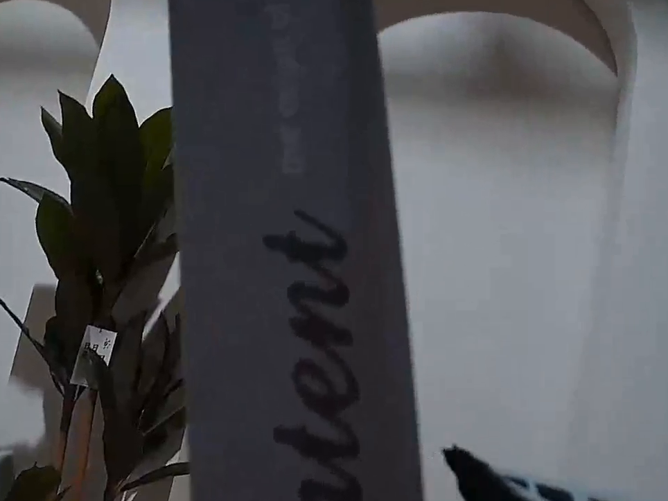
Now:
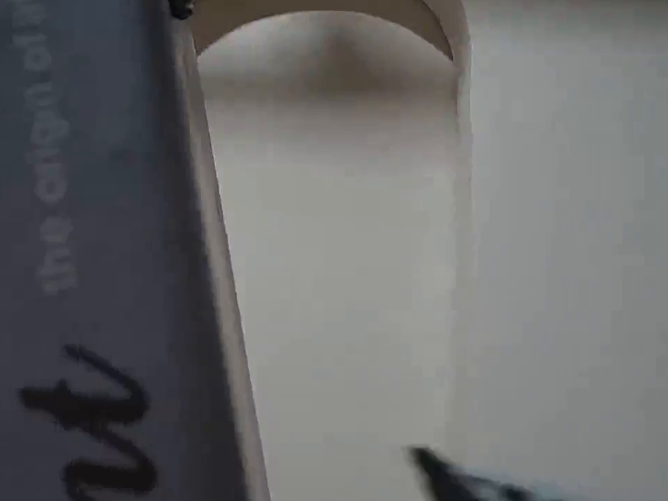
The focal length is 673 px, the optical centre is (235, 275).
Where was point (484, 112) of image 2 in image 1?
[644, 130]
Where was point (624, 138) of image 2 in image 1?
out of view
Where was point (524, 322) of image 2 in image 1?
[660, 352]
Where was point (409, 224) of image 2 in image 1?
[552, 238]
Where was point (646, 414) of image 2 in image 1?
out of view
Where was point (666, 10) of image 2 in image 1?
out of view
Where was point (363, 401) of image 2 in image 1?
[479, 410]
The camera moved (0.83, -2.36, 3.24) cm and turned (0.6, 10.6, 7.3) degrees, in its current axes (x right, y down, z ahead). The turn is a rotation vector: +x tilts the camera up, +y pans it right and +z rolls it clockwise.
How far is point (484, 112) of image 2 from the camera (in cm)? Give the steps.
In image 1: (644, 130)
Lens distortion: too large to triangulate
Estimated depth ≈ 140.9 cm
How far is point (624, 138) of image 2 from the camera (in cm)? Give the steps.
In image 1: out of view, so can't triangulate
Estimated depth ≈ 134.7 cm
